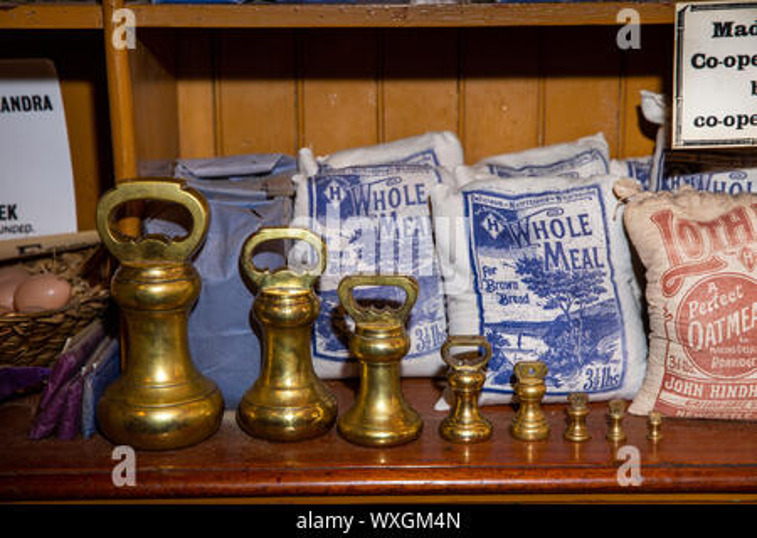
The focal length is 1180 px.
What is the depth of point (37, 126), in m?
1.216
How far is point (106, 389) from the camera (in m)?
1.000
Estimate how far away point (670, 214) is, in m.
1.025
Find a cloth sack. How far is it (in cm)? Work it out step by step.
Pixel: (542, 281)
Edge pixels: (465, 167), (619, 397)
Size in the image = sqrt((619 - 465)^2 + (397 - 167)^2) = 277 px
Real size: about 25.0 cm
Depth = focal length * real size / size in the image = 1180 * 25.0 / 277 = 106.5 cm
